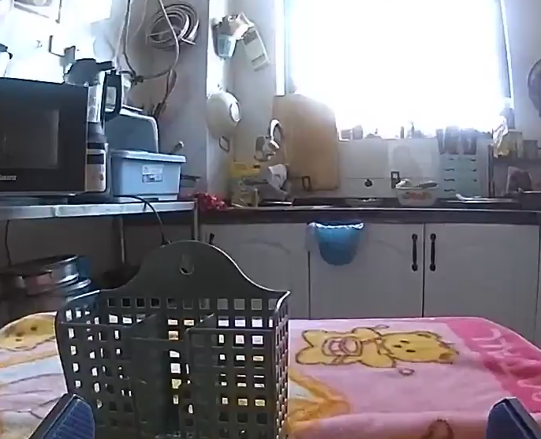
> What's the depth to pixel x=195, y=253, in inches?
15.7in
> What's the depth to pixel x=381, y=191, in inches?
86.3in
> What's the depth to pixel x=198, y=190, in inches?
83.8in
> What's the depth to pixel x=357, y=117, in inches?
91.5in
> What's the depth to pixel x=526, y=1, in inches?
76.5in
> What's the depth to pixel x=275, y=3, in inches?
92.9in
